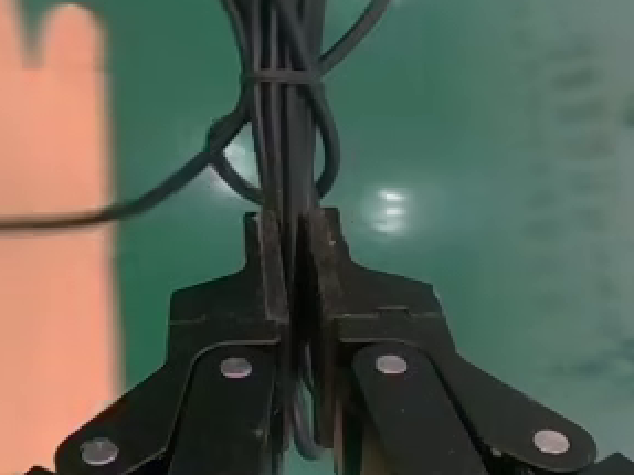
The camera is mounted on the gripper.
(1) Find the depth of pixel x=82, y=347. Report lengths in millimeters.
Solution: 532 millimeters
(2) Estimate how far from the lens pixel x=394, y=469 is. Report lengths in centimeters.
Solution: 9.6 centimeters
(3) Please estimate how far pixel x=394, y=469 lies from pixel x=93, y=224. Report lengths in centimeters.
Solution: 47.0 centimeters
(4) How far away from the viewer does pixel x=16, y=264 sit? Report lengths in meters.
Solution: 0.503 meters
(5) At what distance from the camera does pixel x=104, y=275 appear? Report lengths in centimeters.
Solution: 55.1 centimeters
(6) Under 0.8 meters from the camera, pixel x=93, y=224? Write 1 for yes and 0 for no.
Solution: 1
